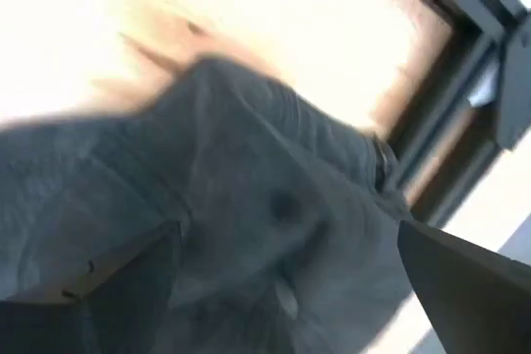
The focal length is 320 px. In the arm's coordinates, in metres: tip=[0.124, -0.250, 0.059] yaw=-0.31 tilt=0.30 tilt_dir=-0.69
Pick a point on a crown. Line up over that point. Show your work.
Crown: at (287, 231)
Spot straight below the gripper: (249, 160)
Gap right in the picture ≈ 0.020 m
Gap up in the picture ≈ -0.042 m
Picture right, in the arm's axes = (cos(yaw), sin(yaw)) = (cos(-0.31), sin(-0.31)) = (0.952, -0.305)
Picture up, in the arm's axes = (-sin(yaw), cos(yaw)) = (0.305, 0.952)
Move = gap right * picture right + gap up * picture up = 0.020 * (0.952, -0.305) + (-0.042) * (0.305, 0.952) = (0.006, -0.046) m
Goal = tip + move = (0.124, -0.250) + (0.006, -0.046) = (0.130, -0.296) m
Length of the move = sqrt(0.006^2 + (-0.046)^2) = 0.046 m
Already lined up (within 0.02 m)? 0.046 >= 0.02, so no
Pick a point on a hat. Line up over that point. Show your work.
Hat: at (247, 187)
Spot straight below the gripper: (249, 160)
Gap right in the picture ≈ -0.002 m
Gap up in the picture ≈ -0.014 m
Picture right, in the arm's axes = (cos(yaw), sin(yaw)) = (cos(-0.31), sin(-0.31)) = (0.952, -0.305)
Picture up, in the arm's axes = (-sin(yaw), cos(yaw)) = (0.305, 0.952)
Move = gap right * picture right + gap up * picture up = -0.002 * (0.952, -0.305) + (-0.014) * (0.305, 0.952) = (-0.006, -0.013) m
Goal = tip + move = (0.124, -0.250) + (-0.006, -0.013) = (0.118, -0.263) m
Length of the move = sqrt((-0.006)^2 + (-0.013)^2) = 0.014 m
Already lined up (within 0.02 m)? 0.014 < 0.02, so yes
